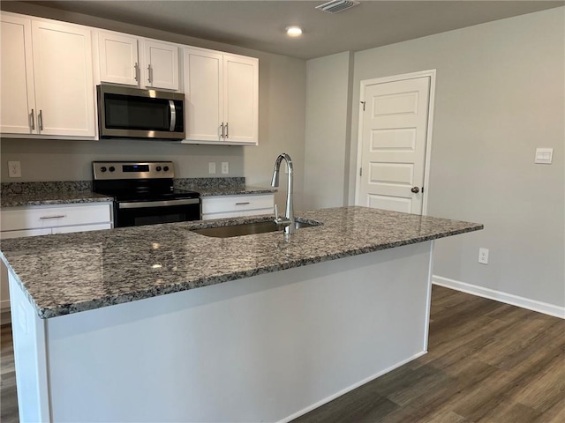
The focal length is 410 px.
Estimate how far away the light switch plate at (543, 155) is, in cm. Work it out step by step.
Opposite edges: (534, 155), (552, 155)
Real span ≈ 14.0 cm
Span in pixels = 552 - 534 = 18 px
Distance from the camera = focal length · real span / span in pixels = 410 · 14.0 / 18 = 318.9 cm
